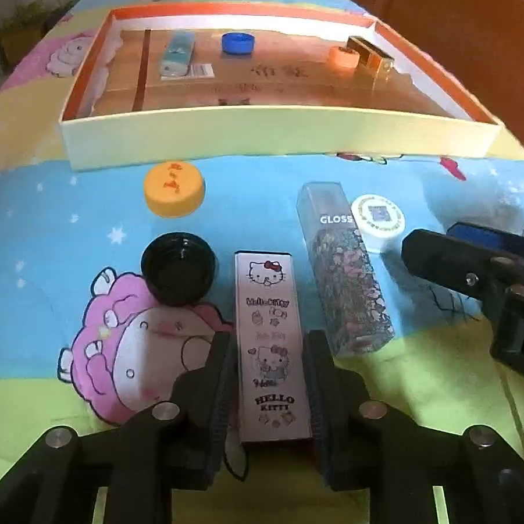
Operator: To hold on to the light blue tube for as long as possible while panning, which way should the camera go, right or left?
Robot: left
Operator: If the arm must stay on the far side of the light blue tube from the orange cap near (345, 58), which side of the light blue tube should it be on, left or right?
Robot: left
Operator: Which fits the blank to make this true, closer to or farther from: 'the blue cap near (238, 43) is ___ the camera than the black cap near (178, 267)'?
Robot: farther from
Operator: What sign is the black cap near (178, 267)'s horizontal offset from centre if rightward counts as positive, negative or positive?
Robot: negative
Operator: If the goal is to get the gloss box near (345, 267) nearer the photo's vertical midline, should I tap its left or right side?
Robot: right
